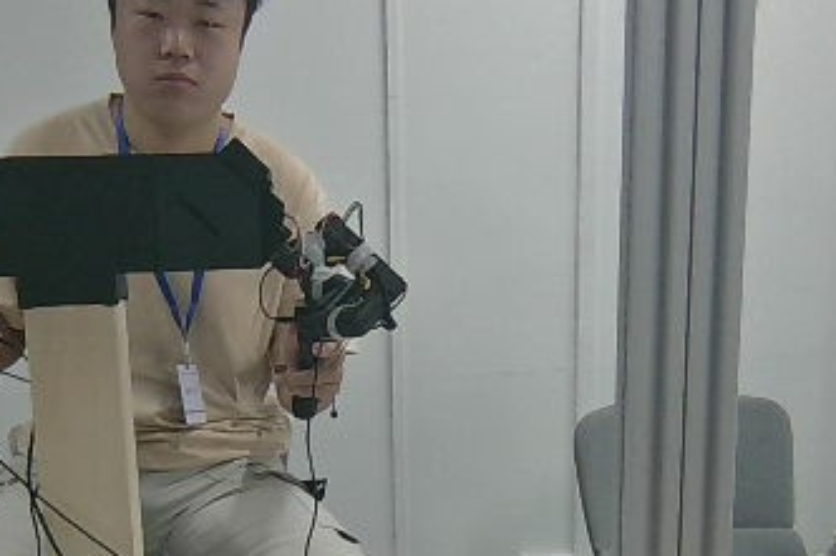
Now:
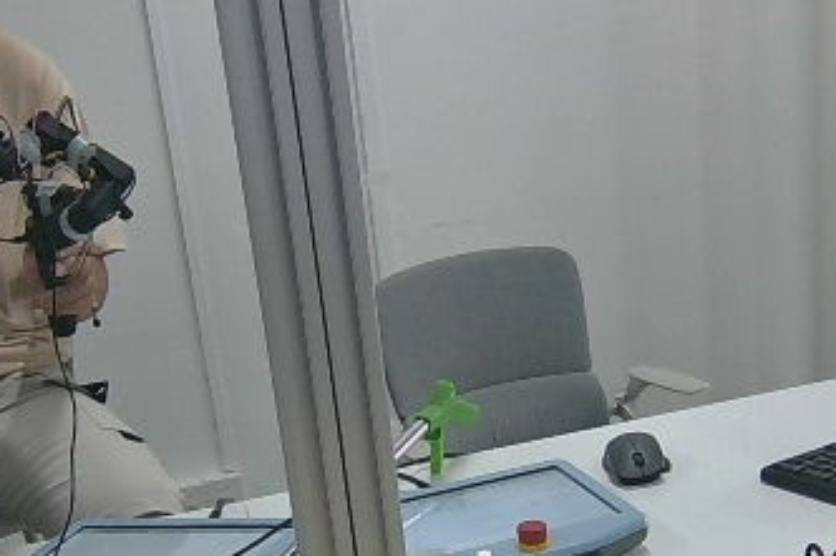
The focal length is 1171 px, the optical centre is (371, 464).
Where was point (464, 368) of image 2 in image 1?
hidden
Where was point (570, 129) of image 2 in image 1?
[784, 284]
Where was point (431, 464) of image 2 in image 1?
out of view
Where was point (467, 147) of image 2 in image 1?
hidden
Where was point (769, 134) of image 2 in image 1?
out of view
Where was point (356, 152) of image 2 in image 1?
[740, 285]
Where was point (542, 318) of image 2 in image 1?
[750, 468]
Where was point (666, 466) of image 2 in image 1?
out of view
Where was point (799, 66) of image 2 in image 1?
out of view
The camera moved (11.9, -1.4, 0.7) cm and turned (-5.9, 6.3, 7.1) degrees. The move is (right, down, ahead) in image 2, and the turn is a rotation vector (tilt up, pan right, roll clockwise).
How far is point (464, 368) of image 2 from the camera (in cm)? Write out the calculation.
Same point in image 1: hidden, so can't triangulate
Depth: about 216.1 cm
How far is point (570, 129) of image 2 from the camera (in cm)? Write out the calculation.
Same point in image 1: (784, 284)
Lens distortion: small
Without the rotation = (784, 284) rotated by (5.9, -6.3, -7.1) degrees = (620, 124)
Shift in x = 620 - 570 = 50 px
Pixels from centre = 620 - 371 = 249 px
Depth = (focal length * move right - pixels from centre * move ahead) / shift = (1171 * 11.9 - 249 * 0.7) / 50 = (13934.9 - 174.3) / 50 = 13760.6 / 50 = 275.2 cm
